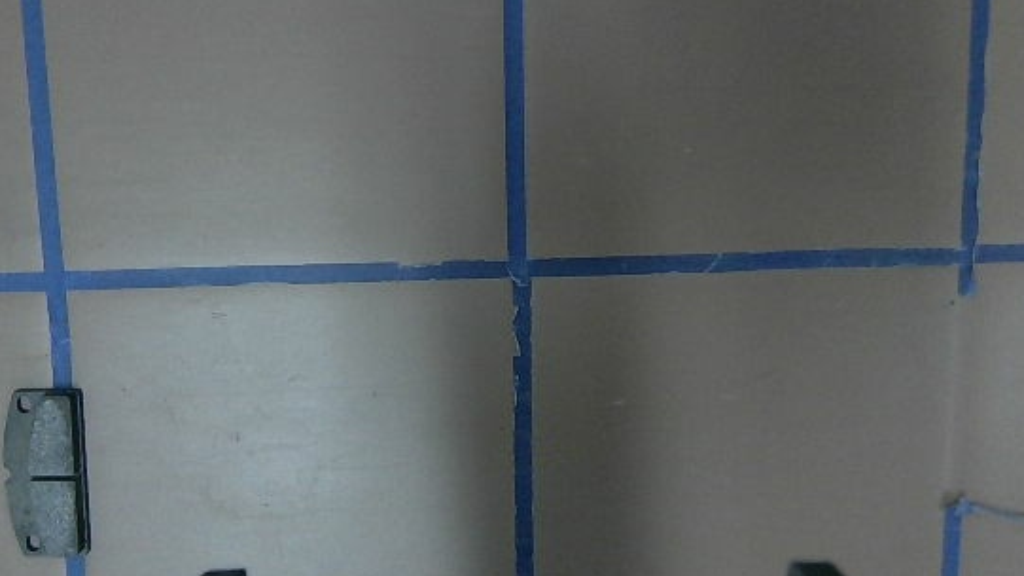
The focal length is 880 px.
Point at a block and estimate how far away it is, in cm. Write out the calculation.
Location: (48, 470)
Edge pixels: (40, 389), (51, 558)
Size in pixels = √((51 - 40)² + (558 - 389)²) = 169 px
Real size ≈ 9.0 cm
Depth = focal length × real size / size in pixels = 880 × 9.0 / 169 = 46.9 cm
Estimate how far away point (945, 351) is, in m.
0.479
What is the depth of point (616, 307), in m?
0.467
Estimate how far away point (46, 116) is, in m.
0.444
